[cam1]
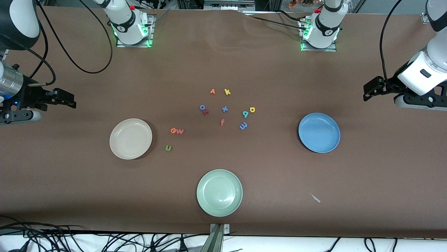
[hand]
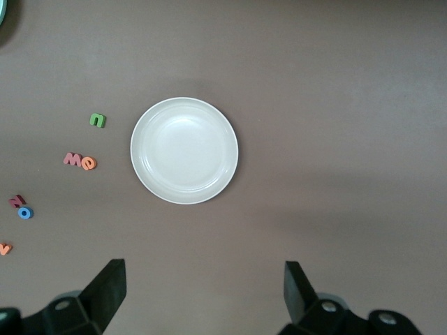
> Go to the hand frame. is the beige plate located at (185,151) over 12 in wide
No
